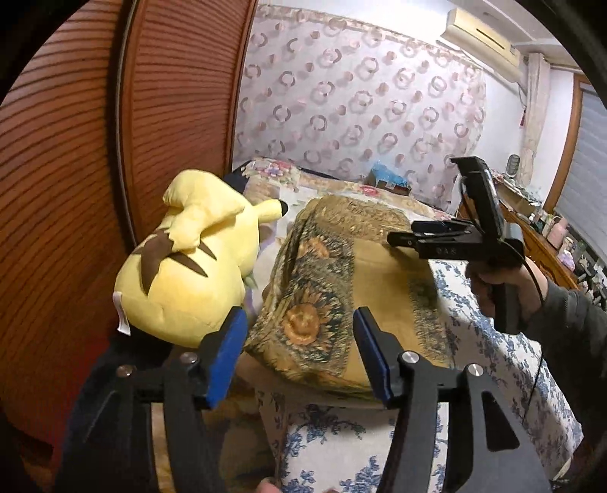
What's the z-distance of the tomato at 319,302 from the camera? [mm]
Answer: There isn't a tomato in this view.
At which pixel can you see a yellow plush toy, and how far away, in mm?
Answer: 190,262, 355 millimetres
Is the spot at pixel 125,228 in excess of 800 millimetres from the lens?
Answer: no
